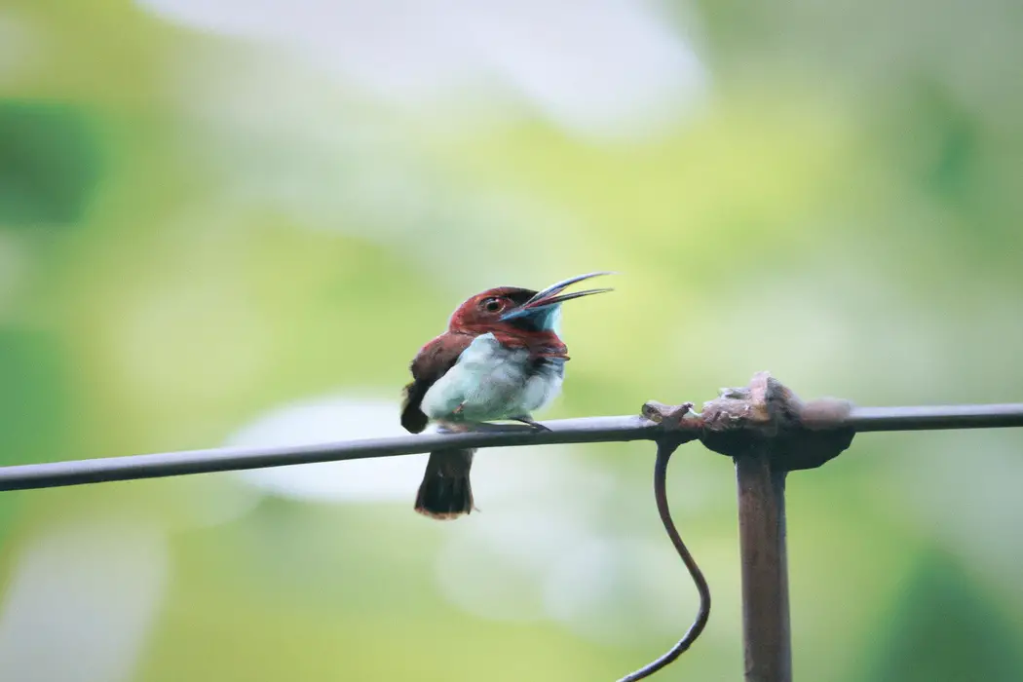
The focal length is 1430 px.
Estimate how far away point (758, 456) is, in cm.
62.5
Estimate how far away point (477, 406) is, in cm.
86.1
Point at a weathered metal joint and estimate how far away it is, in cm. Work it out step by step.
Location: (776, 426)
Endpoints: (701, 415), (853, 435)
Size in the image = sqrt((853 - 701)**2 + (435 - 415)**2) = 153 px
True size ~ 6.7 cm
Depth = focal length * true size / size in the image = 1430 * 6.7 / 153 = 62.6 cm
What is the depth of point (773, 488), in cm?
62.4
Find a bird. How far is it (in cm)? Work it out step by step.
Location: (485, 378)
Endpoints: (415, 510), (591, 272)
Size in the image = sqrt((591 - 415)**2 + (510 - 272)**2) = 296 px
True size ~ 18.0 cm
Depth = focal length * true size / size in the image = 1430 * 18.0 / 296 = 87.0 cm
